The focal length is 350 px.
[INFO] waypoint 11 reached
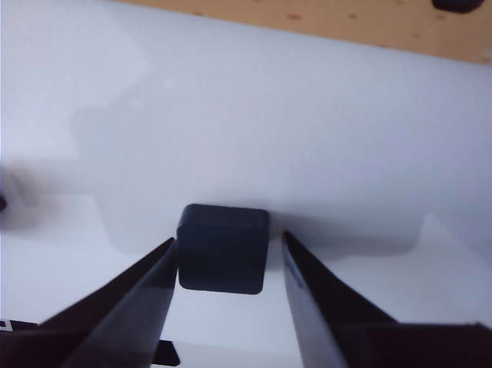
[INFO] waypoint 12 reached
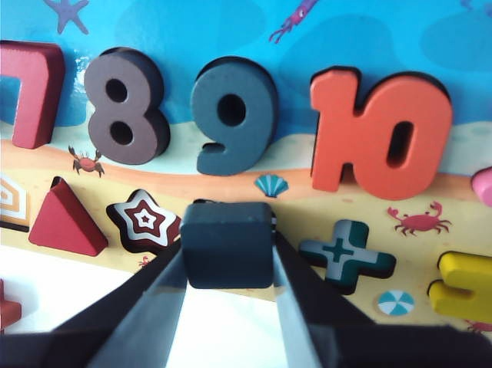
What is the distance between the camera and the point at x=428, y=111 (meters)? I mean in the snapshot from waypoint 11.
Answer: 0.106 m
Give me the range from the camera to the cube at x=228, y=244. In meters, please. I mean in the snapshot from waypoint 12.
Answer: 0.113 m
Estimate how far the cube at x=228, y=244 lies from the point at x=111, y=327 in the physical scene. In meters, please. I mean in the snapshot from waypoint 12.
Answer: 0.053 m
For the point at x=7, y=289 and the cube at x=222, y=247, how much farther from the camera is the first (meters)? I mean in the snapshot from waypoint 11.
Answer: 0.030 m
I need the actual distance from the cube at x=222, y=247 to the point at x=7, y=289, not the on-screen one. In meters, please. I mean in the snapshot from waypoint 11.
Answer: 0.099 m
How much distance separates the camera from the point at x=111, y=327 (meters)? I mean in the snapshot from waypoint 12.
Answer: 0.063 m
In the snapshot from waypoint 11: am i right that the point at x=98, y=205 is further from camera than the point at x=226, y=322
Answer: No
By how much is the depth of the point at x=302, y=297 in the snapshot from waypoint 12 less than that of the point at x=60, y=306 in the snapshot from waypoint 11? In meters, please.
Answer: 0.077 m
